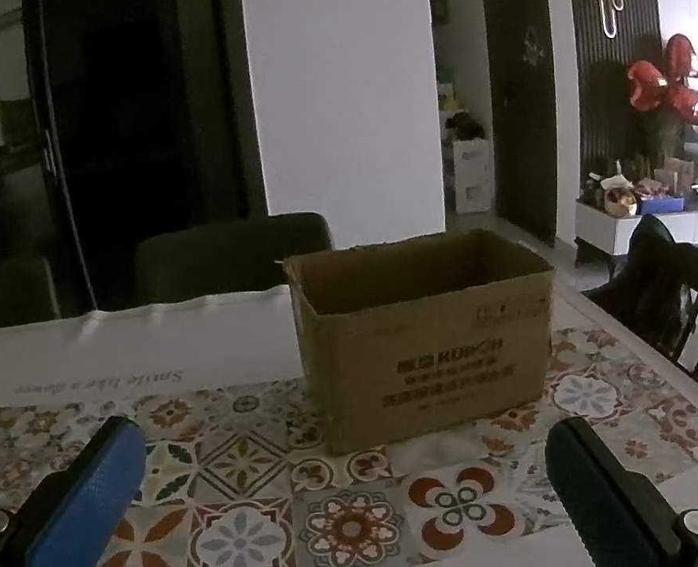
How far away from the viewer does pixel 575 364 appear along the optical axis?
52.5 cm

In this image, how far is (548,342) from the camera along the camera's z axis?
441 millimetres

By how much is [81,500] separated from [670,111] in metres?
2.99

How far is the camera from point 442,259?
0.54 m

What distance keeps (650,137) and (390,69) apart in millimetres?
1878

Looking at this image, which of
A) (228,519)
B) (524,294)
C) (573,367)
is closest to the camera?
(228,519)

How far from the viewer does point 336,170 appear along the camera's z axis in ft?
5.04

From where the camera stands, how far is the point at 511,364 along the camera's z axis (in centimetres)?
43.9

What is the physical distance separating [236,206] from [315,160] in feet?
1.05

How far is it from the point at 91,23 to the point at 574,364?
5.695ft

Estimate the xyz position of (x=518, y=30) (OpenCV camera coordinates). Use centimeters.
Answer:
(114.0, -169.9, 281.4)

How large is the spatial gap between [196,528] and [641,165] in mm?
2848

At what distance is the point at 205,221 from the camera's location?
165.5cm

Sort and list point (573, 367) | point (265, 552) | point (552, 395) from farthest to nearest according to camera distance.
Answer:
point (573, 367), point (552, 395), point (265, 552)

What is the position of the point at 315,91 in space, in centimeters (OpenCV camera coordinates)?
(-10.3, -59.7, 142.8)

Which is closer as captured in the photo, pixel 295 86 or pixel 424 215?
pixel 295 86

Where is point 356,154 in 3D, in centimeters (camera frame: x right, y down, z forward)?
(2.3, -41.3, 152.5)

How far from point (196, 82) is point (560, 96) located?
6.776ft

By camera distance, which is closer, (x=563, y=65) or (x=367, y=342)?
(x=367, y=342)

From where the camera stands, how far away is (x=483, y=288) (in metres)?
0.40

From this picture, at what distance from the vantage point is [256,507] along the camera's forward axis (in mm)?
382

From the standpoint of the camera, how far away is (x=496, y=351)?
1.404 ft

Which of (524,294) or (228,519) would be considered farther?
(524,294)
